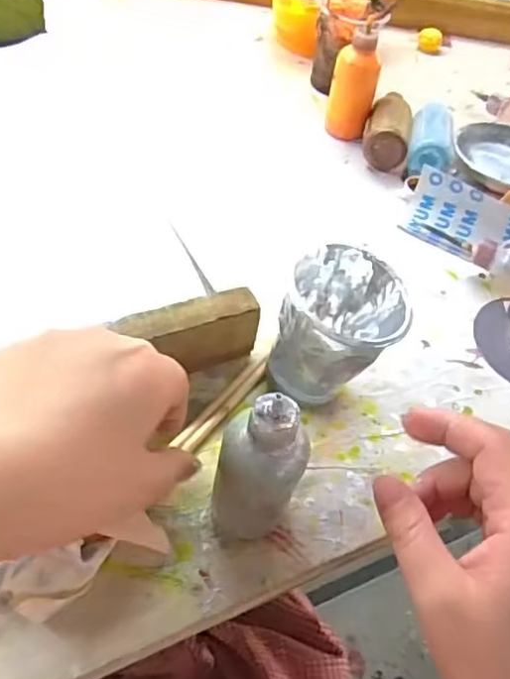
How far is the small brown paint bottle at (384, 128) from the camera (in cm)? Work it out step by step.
Endpoints: (395, 92), (379, 171)
Physical span ≈ 6.8 cm
Apparent span = √((395 - 379)² + (171 - 92)²) = 81 px
Focal length ≈ 630 px
Distance from the camera = focal length · physical span / apparent span = 630 · 6.8 / 81 = 52.9 cm
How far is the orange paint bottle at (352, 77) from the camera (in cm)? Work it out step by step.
Endpoints: (366, 29), (342, 141)
Physical span ≈ 9.4 cm
Apparent span = √((366 - 342)² + (141 - 29)²) = 115 px
Distance from the camera = focal length · physical span / apparent span = 630 · 9.4 / 115 = 51.5 cm
